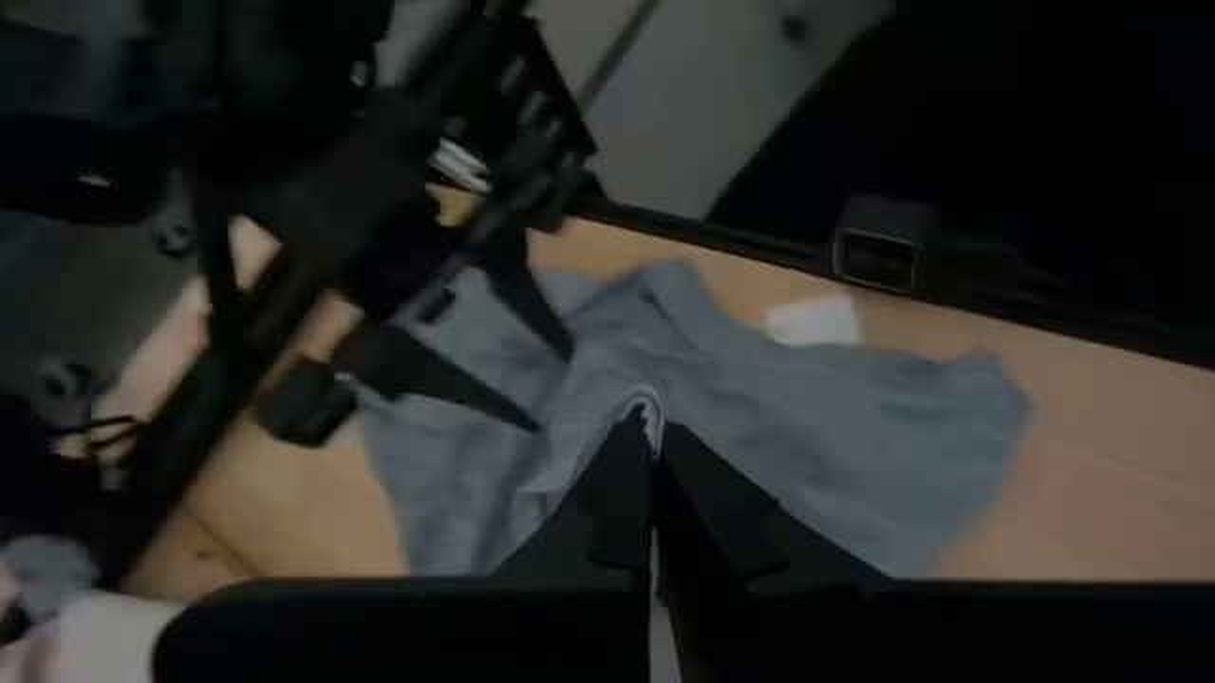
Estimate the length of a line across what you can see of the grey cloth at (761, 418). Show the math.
Physical span ≈ 41.5 cm
Edges: (363, 417), (1022, 420)
Apparent span = sqrt((1022 - 363)^2 + (420 - 417)^2) = 659 px
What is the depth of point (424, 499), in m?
0.404
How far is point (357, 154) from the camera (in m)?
0.232
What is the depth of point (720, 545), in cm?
6.9
